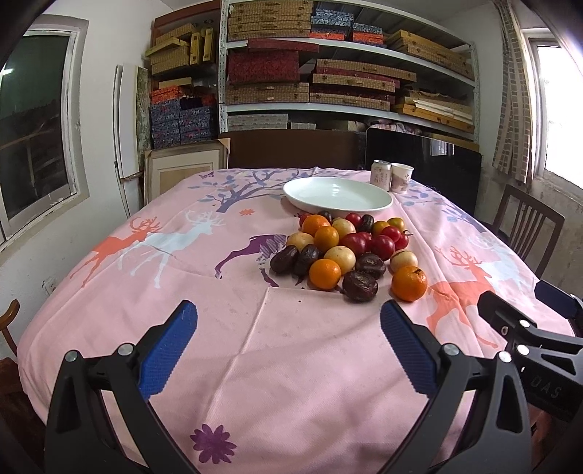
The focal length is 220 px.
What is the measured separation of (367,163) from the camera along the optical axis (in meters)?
1.268

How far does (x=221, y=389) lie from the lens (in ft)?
0.465

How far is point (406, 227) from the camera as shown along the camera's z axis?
41.5 centimetres

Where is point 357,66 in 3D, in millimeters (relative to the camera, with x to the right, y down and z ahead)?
(464, -1161, 1116)

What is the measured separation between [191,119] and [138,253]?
1.417 m

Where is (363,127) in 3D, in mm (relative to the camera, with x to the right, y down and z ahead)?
(523, -782, 1362)

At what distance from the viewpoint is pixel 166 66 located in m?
1.078

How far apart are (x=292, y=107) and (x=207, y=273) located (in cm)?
129.7

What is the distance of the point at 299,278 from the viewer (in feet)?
0.941

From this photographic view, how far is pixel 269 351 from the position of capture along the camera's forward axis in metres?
0.184

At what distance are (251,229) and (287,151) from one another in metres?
1.087

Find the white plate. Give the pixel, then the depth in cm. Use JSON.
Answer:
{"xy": [339, 197], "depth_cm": 55.5}

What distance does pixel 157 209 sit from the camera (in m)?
0.479

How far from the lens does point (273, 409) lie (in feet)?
0.423

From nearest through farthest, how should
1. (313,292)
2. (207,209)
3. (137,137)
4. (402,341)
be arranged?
(402,341) < (313,292) < (207,209) < (137,137)

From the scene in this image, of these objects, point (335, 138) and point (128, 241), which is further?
point (335, 138)

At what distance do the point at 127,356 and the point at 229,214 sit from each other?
1.377 feet

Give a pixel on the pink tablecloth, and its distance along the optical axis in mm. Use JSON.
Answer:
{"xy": [292, 365], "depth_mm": 169}

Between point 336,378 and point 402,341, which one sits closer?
point 402,341
